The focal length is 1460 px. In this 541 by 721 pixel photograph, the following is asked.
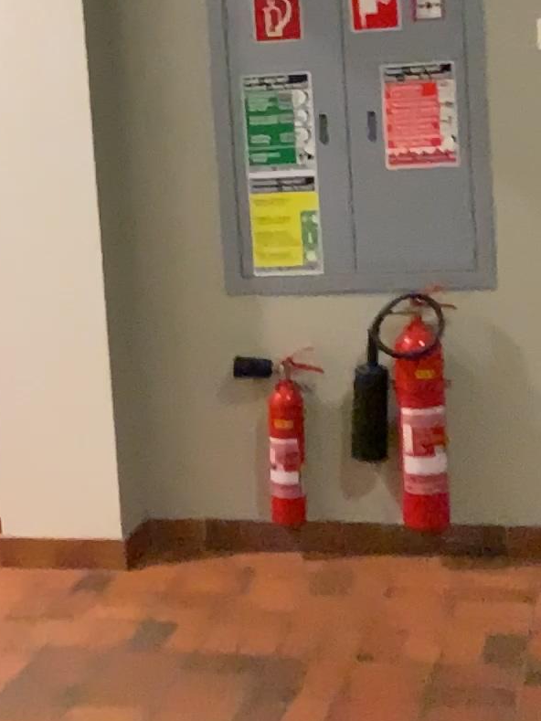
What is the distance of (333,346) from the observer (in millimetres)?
4265

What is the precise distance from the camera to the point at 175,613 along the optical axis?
12.9 feet

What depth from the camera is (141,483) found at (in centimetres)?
449

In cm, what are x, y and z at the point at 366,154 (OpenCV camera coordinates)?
(28, -59, 413)

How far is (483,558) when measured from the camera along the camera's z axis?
4.16 m

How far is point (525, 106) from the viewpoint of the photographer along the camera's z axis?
13.1ft

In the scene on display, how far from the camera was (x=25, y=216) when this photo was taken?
4.24 m

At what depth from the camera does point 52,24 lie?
13.4ft

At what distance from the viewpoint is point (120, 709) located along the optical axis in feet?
11.1

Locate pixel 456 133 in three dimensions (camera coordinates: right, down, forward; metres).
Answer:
(0.52, -0.63, 4.05)

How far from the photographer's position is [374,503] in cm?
431
